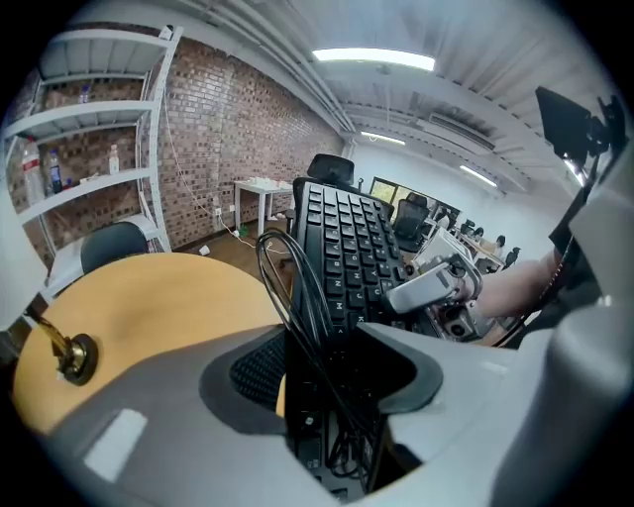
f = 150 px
Point (324,132) appears at a camera distance of 3.2 m.
The camera depth at point (437,196) is 4.1 m.
The z-distance from the camera to point (366,147) is 4.3 m.
In camera coordinates, point (263,172) has a depth of 2.2 m.
The depth of point (305,146) exceeds that of point (262,232) by 0.9 m.
